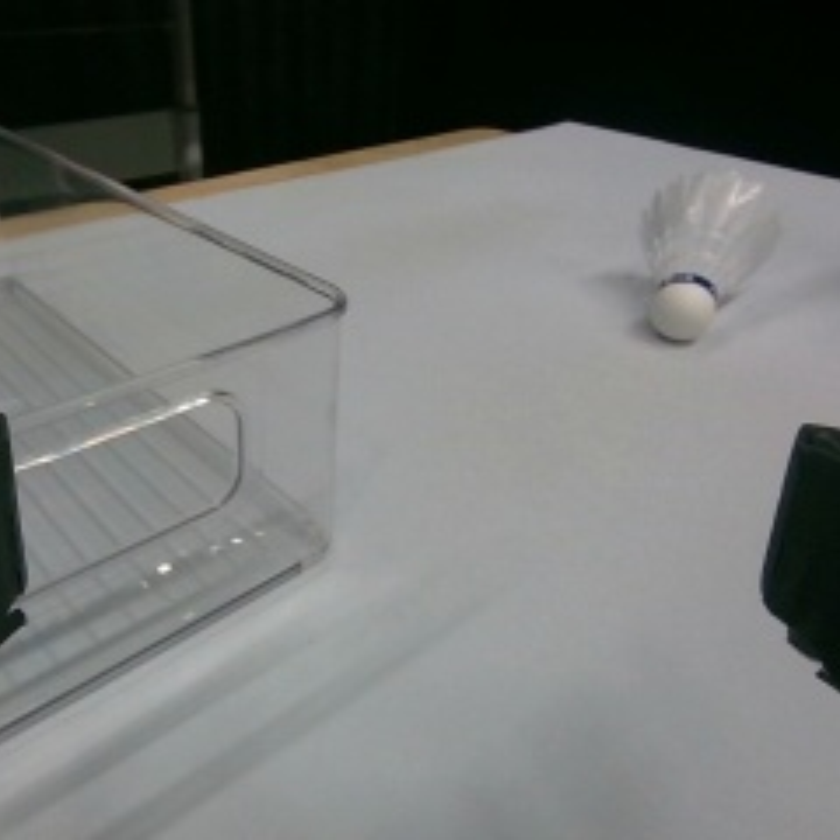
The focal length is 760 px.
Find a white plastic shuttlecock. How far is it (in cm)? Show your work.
Position in the image: (712, 222)
Edge pixels: (649, 257), (768, 257)
Apparent size = 768 - 649 = 119 px
Actual size ≈ 5.7 cm
Distance = focal length * actual size / apparent size = 760 * 5.7 / 119 = 36.4 cm
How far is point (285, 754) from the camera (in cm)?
16.1
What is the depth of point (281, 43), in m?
1.61
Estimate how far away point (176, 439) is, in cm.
25.5
